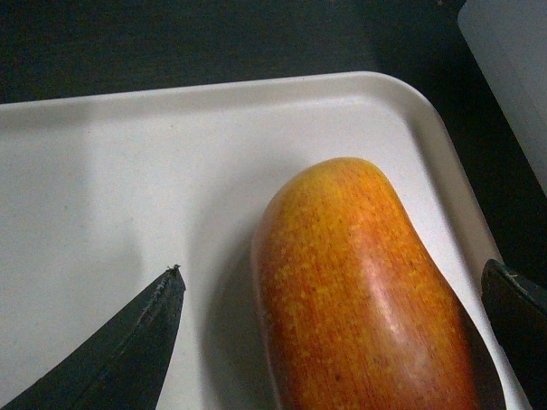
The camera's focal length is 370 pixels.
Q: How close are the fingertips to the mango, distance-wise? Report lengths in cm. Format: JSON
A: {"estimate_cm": 1.8}
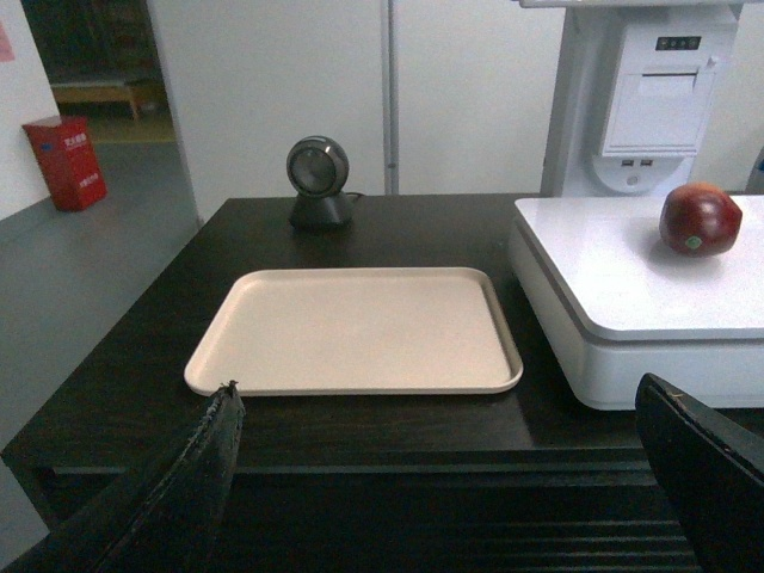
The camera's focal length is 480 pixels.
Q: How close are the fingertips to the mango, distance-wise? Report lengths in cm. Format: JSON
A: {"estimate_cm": 40.3}
